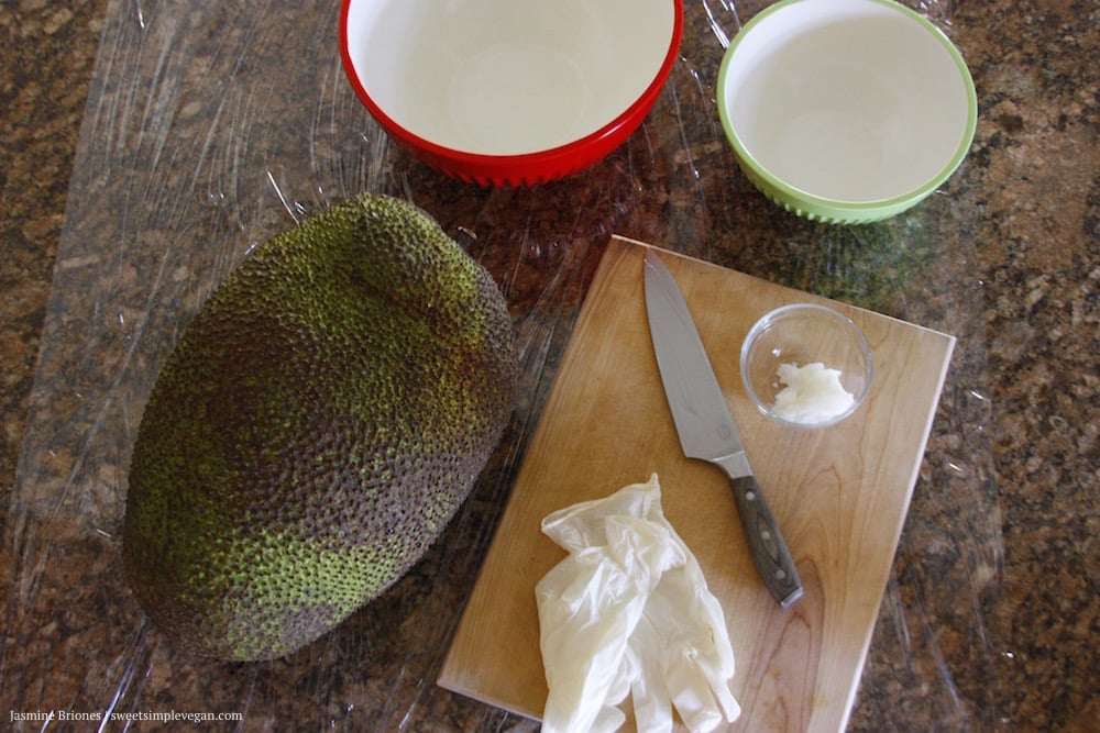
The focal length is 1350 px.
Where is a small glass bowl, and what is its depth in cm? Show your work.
Pixel: (813, 362)
Opposite edges: (741, 348), (870, 381)
Span in the image = √((870 − 741)² + (381 − 348)²) = 133 px
Real span ≈ 10.4 cm
Depth = focal length × real span / span in the image = 1350 × 10.4 / 133 = 105.6 cm
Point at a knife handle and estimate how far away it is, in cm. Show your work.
Pixel: (766, 542)
Opposite edges: (739, 477), (791, 603)
Span in the image = √((791 − 739)² + (603 − 477)²) = 136 px
Real span ≈ 10.1 cm
Depth = focal length × real span / span in the image = 1350 × 10.1 / 136 = 100.3 cm
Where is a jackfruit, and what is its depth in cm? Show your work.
Pixel: (314, 430)
Opposite edges: (175, 641), (442, 232)
Span in the image = √((442 − 175)² + (641 − 232)²) = 488 px
Real span ≈ 33.3 cm
Depth = focal length × real span / span in the image = 1350 × 33.3 / 488 = 92.1 cm
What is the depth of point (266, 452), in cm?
89.4
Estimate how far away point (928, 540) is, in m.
1.05
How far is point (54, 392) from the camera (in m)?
1.11
